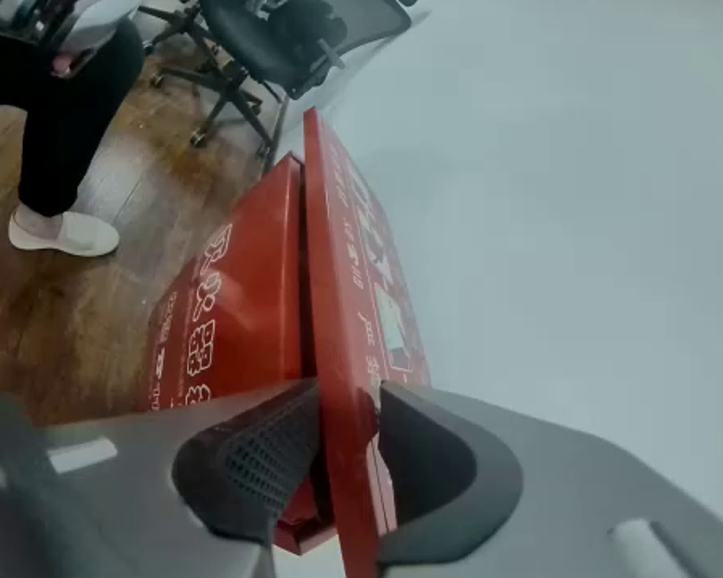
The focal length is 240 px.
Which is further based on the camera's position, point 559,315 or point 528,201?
point 528,201

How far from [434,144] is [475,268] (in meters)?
0.303

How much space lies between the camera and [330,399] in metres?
0.113

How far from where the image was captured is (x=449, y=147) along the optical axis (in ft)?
1.376

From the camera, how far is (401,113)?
1.830 feet

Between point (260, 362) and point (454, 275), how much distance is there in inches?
10.84

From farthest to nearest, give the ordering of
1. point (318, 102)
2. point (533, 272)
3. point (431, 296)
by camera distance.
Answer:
point (318, 102)
point (431, 296)
point (533, 272)

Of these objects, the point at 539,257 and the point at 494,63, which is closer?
the point at 539,257

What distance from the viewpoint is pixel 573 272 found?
0.774 ft

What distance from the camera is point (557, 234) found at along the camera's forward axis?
26.1 cm

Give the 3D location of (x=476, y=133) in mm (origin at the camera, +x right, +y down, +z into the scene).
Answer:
(223, -295, 390)

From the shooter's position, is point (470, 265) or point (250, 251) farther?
point (470, 265)

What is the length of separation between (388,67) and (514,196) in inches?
31.91

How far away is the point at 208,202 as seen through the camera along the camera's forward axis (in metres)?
0.746

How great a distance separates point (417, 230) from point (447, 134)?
0.769 ft

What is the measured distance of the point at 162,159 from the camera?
0.622 meters

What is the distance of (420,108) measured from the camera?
0.516 metres

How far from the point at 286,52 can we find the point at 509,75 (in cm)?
72.2

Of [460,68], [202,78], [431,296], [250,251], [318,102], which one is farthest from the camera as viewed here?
[318,102]

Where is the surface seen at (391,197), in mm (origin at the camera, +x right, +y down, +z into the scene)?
(61, -184, 470)

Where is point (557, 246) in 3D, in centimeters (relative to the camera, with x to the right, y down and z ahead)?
(24.7, -5.0, 25.7)

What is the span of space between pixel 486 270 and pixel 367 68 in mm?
1060

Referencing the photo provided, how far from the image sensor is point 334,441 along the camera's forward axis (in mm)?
109
